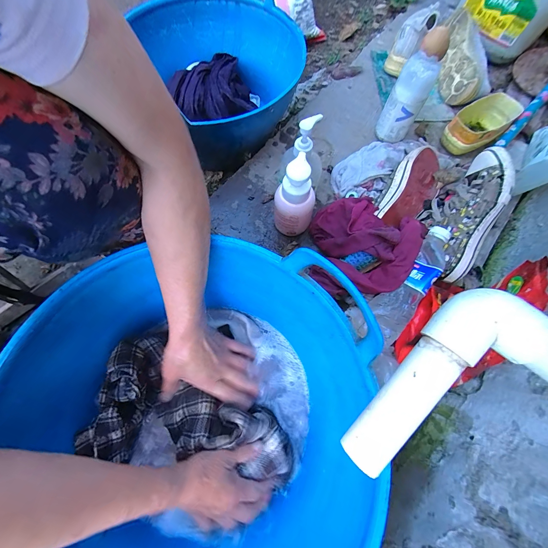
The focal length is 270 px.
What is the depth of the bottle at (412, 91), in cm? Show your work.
Edges: (443, 25), (385, 142)
True size ≈ 24.2 cm
Apparent size = √((443 − 385)² + (142 − 25)²) = 131 px
Distance from the camera = focal length × true size ÷ apparent size = 270 × 24.2 ÷ 131 = 49.9 cm
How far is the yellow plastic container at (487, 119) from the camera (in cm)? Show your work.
Edges: (442, 146), (515, 99)
True size ≈ 18.8 cm
Apparent size = √((515 − 442)² + (146 − 99)²) = 87 px
Distance from the camera = focal length × true size ÷ apparent size = 270 × 18.8 ÷ 87 = 58.3 cm
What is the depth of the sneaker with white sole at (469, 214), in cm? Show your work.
Edges: (509, 153), (440, 275)
True size ≈ 23.7 cm
Apparent size = √((509 − 440)² + (275 − 153)²) = 140 px
Distance from the camera = focal length × true size ÷ apparent size = 270 × 23.7 ÷ 140 = 45.7 cm
